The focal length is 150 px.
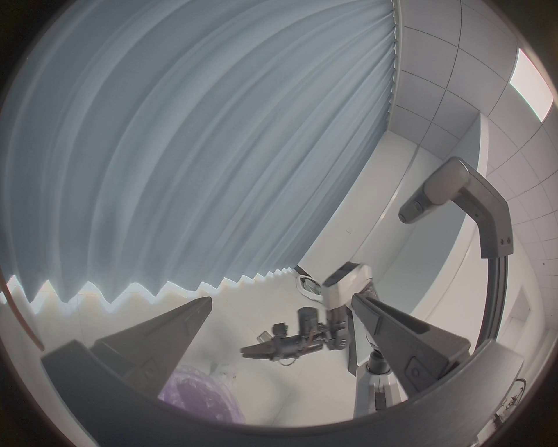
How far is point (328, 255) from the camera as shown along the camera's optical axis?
200.4 centimetres

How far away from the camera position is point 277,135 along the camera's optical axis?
56.8cm

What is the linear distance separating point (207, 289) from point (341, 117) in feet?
4.46

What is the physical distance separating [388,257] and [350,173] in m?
1.15

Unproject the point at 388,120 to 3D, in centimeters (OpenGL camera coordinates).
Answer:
(152.0, 145.1, -153.9)

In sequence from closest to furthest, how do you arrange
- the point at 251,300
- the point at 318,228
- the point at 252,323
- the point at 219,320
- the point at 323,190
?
the point at 219,320 < the point at 252,323 < the point at 251,300 < the point at 323,190 < the point at 318,228

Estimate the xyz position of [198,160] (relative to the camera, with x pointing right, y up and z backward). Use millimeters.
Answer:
(-258, 205, -427)

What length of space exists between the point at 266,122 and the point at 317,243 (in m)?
1.79

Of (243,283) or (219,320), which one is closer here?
(219,320)

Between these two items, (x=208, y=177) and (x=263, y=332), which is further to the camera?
(x=263, y=332)

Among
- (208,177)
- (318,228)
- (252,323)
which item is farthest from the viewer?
(318,228)

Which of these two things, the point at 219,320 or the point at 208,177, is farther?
the point at 219,320

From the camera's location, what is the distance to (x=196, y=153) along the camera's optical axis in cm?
41.5

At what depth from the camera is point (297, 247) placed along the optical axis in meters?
1.61

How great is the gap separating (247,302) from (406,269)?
65.72 inches

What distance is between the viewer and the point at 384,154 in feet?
5.71

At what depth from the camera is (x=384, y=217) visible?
172.0 cm

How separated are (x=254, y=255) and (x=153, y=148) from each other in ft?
2.79

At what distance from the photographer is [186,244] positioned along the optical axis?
597 millimetres

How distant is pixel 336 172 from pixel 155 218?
1.24 meters

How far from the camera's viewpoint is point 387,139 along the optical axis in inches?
68.04

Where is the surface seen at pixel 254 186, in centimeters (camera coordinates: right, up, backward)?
(-10.5, 16.0, -62.5)

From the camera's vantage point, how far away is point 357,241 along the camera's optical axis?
1865 mm
